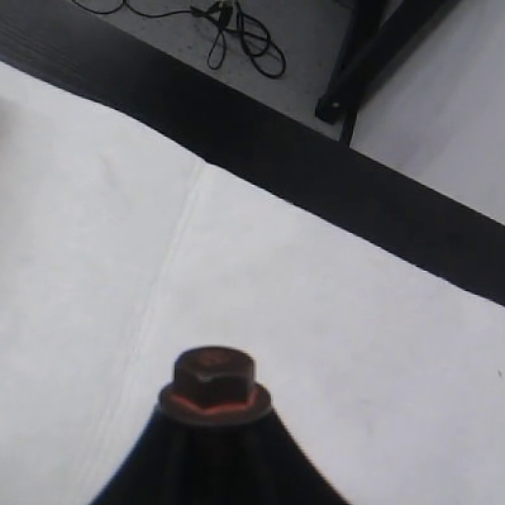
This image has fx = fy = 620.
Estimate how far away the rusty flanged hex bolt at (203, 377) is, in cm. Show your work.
True size ≈ 1.5 cm
Edges: (174, 377), (253, 377)
Apparent size = 253 - 174 = 79 px
Distance from the camera = focal length * true size / apparent size = 620 * 1.5 / 79 = 11.8 cm
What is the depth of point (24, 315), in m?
0.347
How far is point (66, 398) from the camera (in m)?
0.339
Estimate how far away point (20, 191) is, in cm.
37.2
